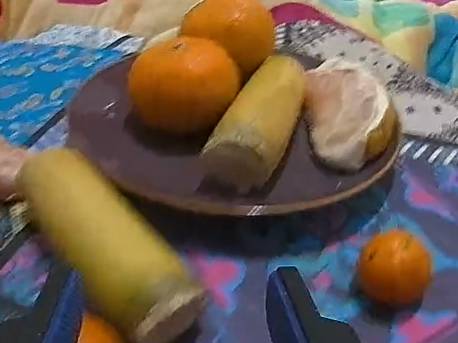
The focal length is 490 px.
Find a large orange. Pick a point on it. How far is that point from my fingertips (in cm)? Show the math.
Where the fingertips would meet: pixel (174, 297), depth ≈ 12.9 cm
Large orange: pixel (182, 82), depth ≈ 25.7 cm
Forward = object depth - fingertip depth = 25.7 - 12.9 = 12.8 cm
Right of the fingertips ≈ 0.6 cm
Down from the fingertips ≈ -7.9 cm
Total distance = √(forward² + right² + down²) = √(12.8² + 0.6² + (-7.9)²) = 15.1 cm
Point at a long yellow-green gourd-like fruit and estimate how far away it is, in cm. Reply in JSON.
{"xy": [138, 285], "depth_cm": 16.4}
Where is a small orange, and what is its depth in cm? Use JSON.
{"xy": [392, 271], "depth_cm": 17.7}
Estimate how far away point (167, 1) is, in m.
0.585
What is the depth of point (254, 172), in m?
0.223
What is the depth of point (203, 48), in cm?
26.7
